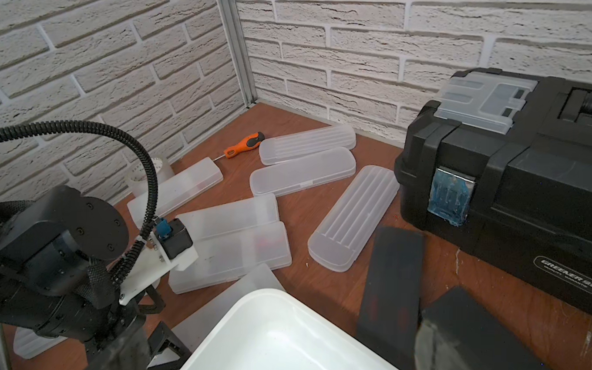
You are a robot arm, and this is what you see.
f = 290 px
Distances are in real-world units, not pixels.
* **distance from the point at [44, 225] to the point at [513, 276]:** 52 cm
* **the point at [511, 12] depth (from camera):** 43 cm
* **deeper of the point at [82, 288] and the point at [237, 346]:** the point at [237, 346]
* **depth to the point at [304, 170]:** 61 cm
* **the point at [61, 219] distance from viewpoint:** 22 cm
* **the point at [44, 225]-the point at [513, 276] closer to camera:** the point at [44, 225]
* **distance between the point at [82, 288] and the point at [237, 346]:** 19 cm
